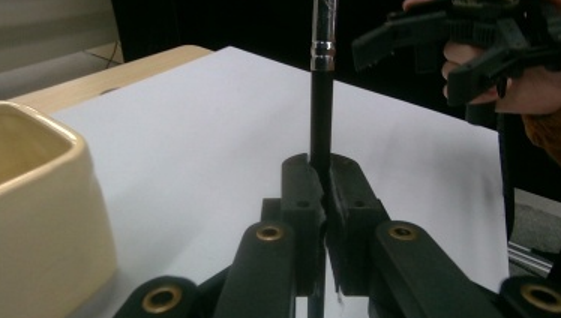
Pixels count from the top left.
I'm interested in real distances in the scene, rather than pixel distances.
Quick check: how far is the spot at (135, 0) from the spot at (428, 101)? Reply in plain English. Answer: approx 111 centimeters
Quick check: how far is the spot at (393, 312) from the spot at (2, 311)? Reply in plain English. Answer: approx 19 centimeters
Quick check: how far is the spot at (83, 2) from the spot at (266, 251)? Reply in plain English. Answer: approx 176 centimeters
In this image, is the spot at (83, 2) over 300 centimeters away from the camera? Yes or no? Answer: No
